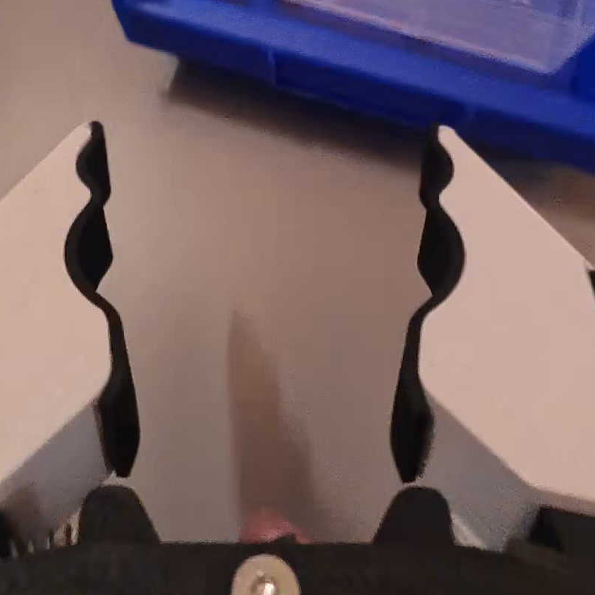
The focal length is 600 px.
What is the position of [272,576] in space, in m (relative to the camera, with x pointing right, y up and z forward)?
(-0.002, -0.023, 0.058)

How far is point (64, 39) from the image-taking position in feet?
0.84

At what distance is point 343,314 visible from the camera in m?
0.25

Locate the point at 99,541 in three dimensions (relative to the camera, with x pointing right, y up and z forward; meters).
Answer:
(-0.019, -0.022, 0.061)

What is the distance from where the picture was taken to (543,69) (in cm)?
25.6

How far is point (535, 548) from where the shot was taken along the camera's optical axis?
70mm

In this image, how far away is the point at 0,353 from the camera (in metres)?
0.08

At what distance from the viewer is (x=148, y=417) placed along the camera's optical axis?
0.23m

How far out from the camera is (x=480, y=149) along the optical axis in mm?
265

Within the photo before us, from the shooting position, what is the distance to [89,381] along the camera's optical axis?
74 millimetres

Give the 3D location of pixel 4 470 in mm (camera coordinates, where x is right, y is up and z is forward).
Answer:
(-31, -17, 66)

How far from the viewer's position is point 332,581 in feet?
0.19
